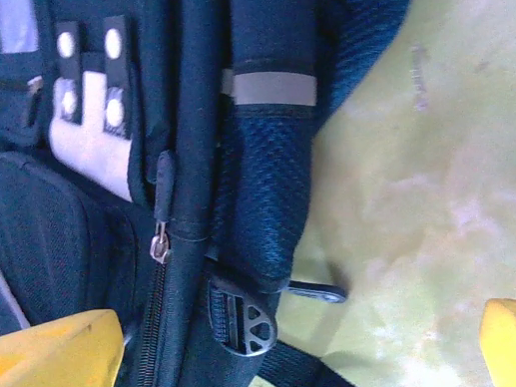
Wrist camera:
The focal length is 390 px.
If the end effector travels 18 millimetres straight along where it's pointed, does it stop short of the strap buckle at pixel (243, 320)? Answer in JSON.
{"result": true}
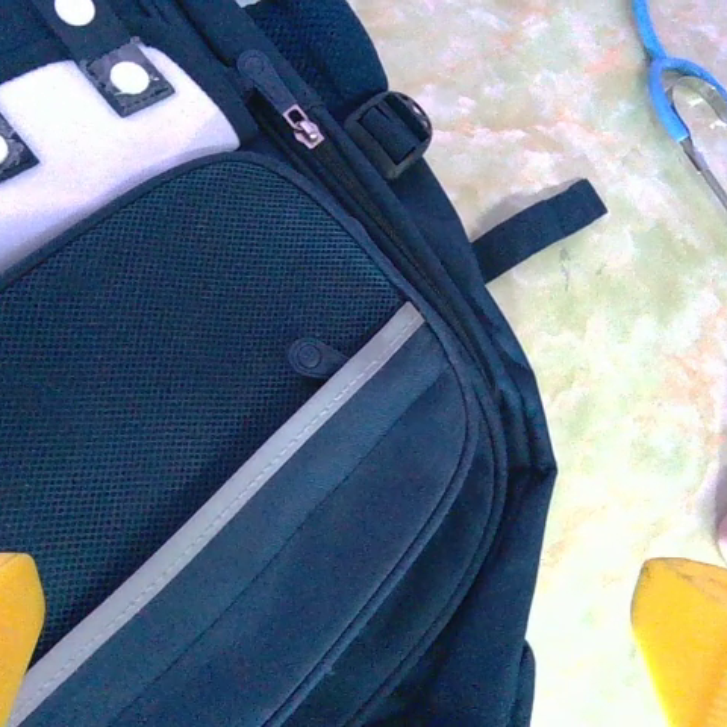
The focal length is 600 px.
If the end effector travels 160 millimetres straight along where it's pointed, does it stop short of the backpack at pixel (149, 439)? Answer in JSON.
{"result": false}
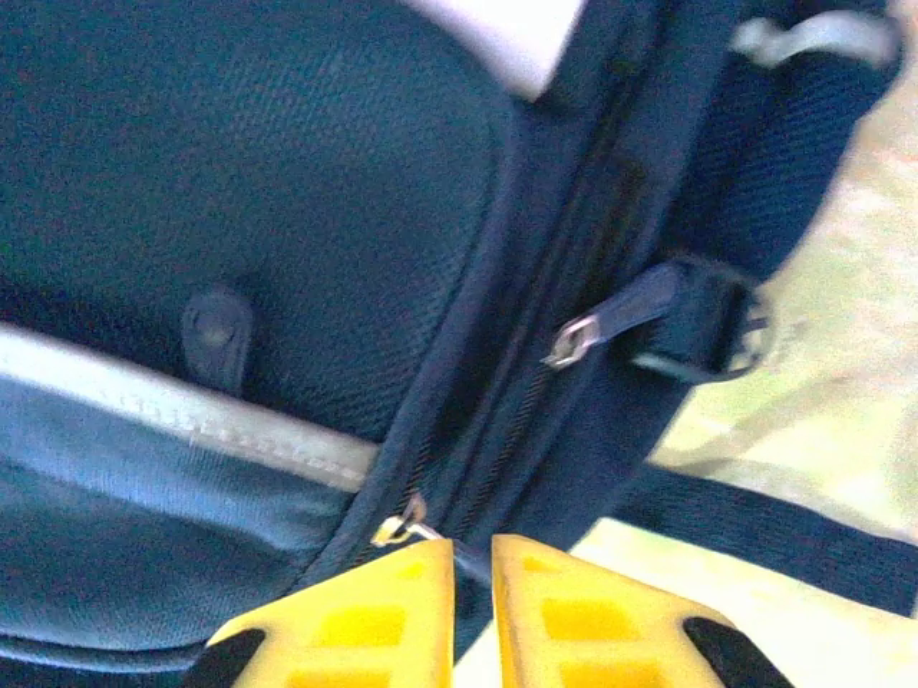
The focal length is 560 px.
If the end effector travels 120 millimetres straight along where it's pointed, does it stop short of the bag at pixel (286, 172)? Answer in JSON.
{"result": false}
